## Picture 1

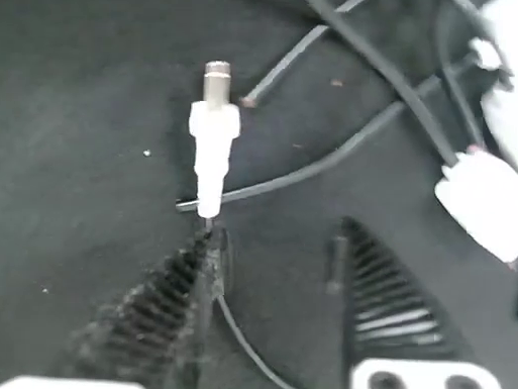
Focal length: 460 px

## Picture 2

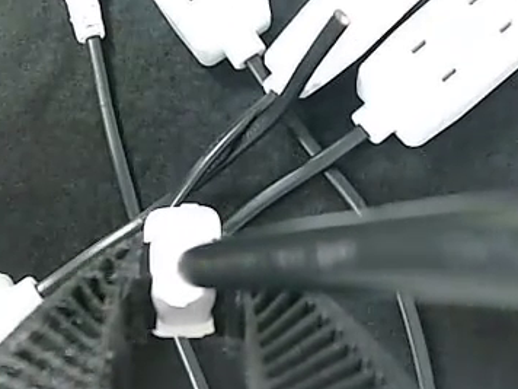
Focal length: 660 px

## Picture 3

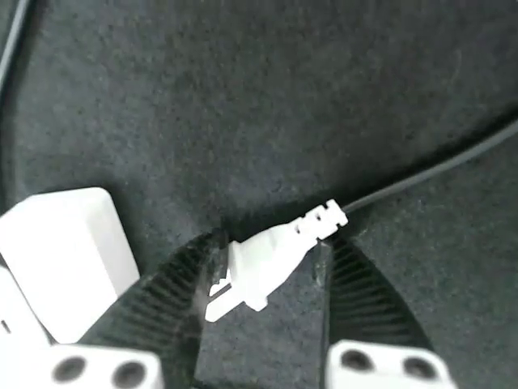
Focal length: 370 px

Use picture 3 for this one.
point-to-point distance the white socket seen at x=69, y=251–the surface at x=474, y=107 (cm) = 11.6
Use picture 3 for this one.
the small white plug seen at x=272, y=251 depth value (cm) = 11.1
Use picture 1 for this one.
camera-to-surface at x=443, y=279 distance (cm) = 24.0
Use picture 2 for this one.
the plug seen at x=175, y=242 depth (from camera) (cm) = 12.9
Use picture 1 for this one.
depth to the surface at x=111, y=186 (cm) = 16.3
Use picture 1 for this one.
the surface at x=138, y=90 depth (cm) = 15.2
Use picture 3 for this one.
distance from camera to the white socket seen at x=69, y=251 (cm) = 10.5
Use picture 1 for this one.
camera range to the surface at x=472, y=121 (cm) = 20.0
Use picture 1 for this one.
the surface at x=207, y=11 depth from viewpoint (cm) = 14.8
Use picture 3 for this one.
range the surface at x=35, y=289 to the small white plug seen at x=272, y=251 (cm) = 7.3
